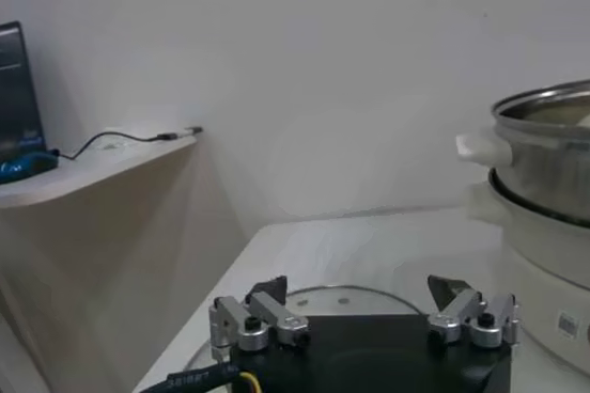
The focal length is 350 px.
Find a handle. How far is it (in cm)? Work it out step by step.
Pixel: (482, 148)
Endpoints: (457, 148), (512, 152)
Size in the image = √((512 − 457)² + (152 − 148)²) = 55 px
Actual size ≈ 5.0 cm
Distance = focal length × actual size ÷ size in the image = 350 × 5.0 ÷ 55 = 31.8 cm
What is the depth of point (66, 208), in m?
0.81
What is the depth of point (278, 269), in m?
0.56
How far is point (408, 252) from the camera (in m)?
0.54
